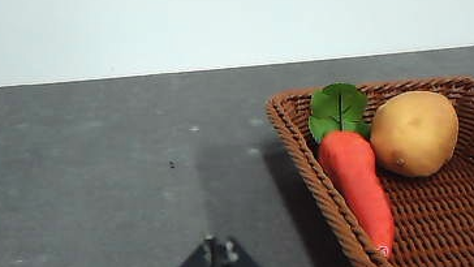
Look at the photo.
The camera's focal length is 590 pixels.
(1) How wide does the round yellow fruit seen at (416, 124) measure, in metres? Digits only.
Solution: 0.064
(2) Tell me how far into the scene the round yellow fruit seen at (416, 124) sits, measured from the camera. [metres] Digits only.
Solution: 0.440
